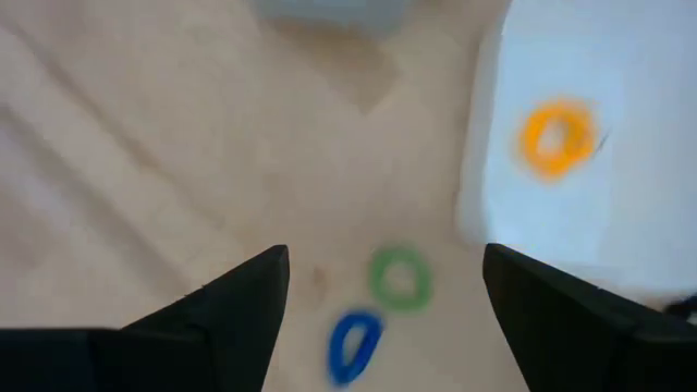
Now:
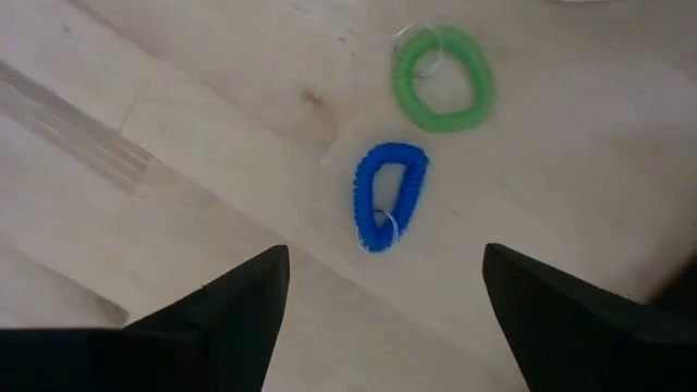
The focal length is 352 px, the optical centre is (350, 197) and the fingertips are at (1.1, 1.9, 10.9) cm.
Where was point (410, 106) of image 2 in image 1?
[376, 289]
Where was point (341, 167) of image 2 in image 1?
[323, 321]
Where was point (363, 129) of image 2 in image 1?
[342, 297]
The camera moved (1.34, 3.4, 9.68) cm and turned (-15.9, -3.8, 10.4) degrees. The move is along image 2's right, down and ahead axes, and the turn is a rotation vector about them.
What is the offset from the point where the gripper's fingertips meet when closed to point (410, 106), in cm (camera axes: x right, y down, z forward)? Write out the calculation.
Same point in image 1: (376, 289)
Lens distortion: small
With the camera's turn undone = (376, 289) rotated by (15.9, 3.8, -10.4) degrees = (406, 182)
Shift in y = 182 - 106 = 76 px
Pixels from centre = 182 - 197 = -15 px
Depth = (focal length × move down - pixels from centre × move ahead) / shift = (352 × 3.4 - (-15) × 9.68) / 76 = (1196.8 - (-145.2)) / 76 = 1342 / 76 = 17.7 cm
Right of the camera = (x - centre x) × depth / focal length = (410 - 350) × 17.7 / 352 = 3.0 cm
Down from the camera = (y - centre y) × depth / focal length = (106 - 197) × 17.7 / 352 = -4.6 cm
From the fingertips = (right, down, depth) - fingertips = (3.0, -4.6, 17.7) - (1.1, 1.9, 10.9) = (1.9, -6.5, 6.8) cm
Between the fingers? no
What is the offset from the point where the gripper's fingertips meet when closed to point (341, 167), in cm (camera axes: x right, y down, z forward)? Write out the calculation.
Same point in image 1: (323, 321)
Lens distortion: small
With the camera's turn undone = (323, 321) rotated by (15.9, 3.8, -10.4) degrees = (360, 220)
Shift in y = 220 - 167 = 53 px
Pixels from centre = 220 - 197 = 23 px
Depth = (focal length × move down - pixels from centre × move ahead) / shift = (352 × 3.4 - 23 × 9.68) / 53 = (1196.8 - 222.64) / 53 = 974.16 / 53 = 18.4 cm
Right of the camera = (x - centre x) × depth / focal length = (341 - 350) × 18.4 / 352 = -0.5 cm
Down from the camera = (y - centre y) × depth / focal length = (167 - 197) × 18.4 / 352 = -1.6 cm
From the fingertips = (right, down, depth) - fingertips = (-0.5, -1.6, 18.4) - (1.1, 1.9, 10.9) = (-1.6, -3.5, 7.5) cm
Between the fingers? no
